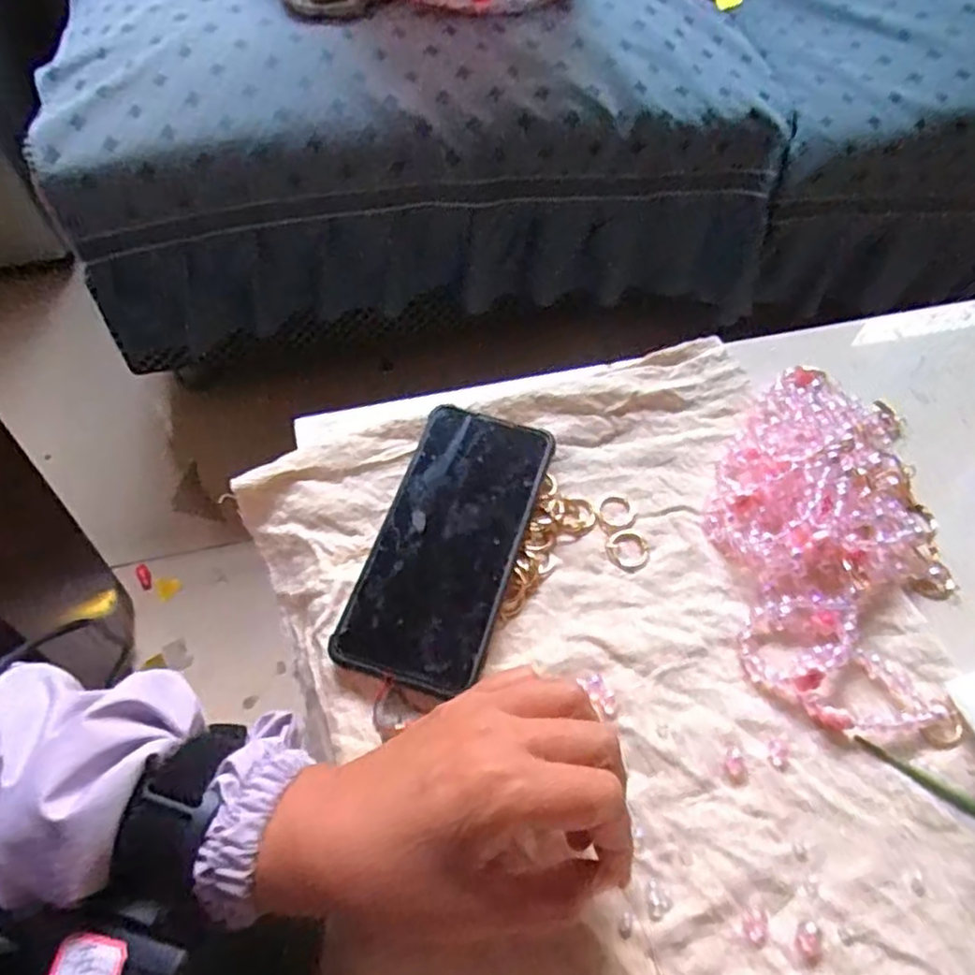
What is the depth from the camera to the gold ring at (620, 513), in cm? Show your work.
Opposite edges: (598, 515), (637, 516)
True size across the line of sight ≈ 2.3 cm
Size in pixels = √((637 - 598)² + (516 - 515)²) = 39 px
Focal length ≈ 690 px
Distance from the camera = focal length · true size / size in pixels = 690 · 2.3 / 39 = 40.7 cm
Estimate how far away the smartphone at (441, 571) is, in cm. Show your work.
Opposite edges: (486, 415), (395, 683)
True size across the line of sight ≈ 15.1 cm
Size in pixels = √((486 - 395)² + (683 - 415)²) = 283 px
Distance from the camera = focal length · true size / size in pixels = 690 · 15.1 / 283 = 36.8 cm
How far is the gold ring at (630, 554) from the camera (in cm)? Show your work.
Opposite edges: (605, 551), (649, 551)
True size across the line of sight ≈ 2.4 cm
Size in pixels = 649 - 605 = 44 px
Distance from the camera = focal length · true size / size in pixels = 690 · 2.4 / 44 = 37.6 cm
